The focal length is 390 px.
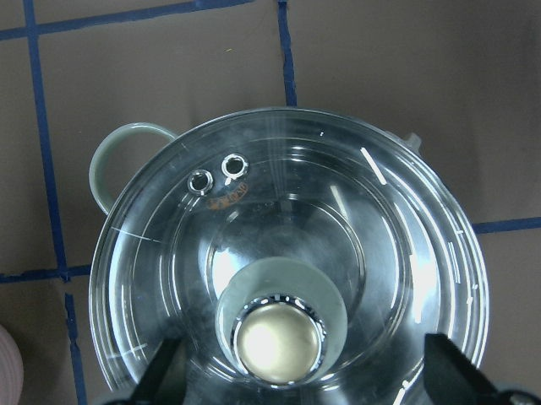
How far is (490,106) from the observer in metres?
0.354

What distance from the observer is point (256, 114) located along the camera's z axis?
0.776 feet

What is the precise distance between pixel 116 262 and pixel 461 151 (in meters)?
0.305

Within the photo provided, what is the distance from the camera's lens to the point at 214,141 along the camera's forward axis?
0.817 ft

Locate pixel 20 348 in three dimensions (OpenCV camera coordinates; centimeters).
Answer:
(-25.5, 14.9, 38.8)

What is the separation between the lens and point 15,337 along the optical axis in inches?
15.29

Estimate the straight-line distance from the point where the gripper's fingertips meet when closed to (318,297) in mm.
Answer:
40

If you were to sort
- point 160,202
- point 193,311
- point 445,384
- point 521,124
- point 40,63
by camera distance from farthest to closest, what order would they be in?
point 40,63, point 521,124, point 193,311, point 160,202, point 445,384

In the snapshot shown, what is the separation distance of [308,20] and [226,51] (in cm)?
8.1

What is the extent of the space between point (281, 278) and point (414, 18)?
0.940 feet

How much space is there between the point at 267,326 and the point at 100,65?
0.316 m

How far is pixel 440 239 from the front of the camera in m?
0.241

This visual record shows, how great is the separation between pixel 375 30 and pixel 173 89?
0.195 metres

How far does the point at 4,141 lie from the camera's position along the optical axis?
38.0 cm

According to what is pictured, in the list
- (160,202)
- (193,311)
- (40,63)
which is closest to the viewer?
(160,202)

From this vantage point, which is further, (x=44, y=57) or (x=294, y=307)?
(x=44, y=57)

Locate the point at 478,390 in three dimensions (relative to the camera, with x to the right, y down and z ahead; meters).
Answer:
(0.054, 0.051, 0.104)

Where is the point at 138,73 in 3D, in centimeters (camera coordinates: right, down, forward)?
(-13.1, -12.0, 37.1)

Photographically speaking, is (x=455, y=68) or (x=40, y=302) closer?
(x=455, y=68)

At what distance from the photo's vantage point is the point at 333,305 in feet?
0.658

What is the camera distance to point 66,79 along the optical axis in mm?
375

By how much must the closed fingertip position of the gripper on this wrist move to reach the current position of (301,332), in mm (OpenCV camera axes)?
(1, 0, 18)

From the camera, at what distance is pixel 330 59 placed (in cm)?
36.1

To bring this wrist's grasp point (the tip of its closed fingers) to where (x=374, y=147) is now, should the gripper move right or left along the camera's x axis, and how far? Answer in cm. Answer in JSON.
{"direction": "right", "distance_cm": 4.9}

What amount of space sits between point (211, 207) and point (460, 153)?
0.231 meters

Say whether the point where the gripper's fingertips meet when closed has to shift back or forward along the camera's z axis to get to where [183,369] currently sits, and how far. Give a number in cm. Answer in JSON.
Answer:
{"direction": "back", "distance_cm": 3.9}

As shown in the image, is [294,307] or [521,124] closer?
[294,307]
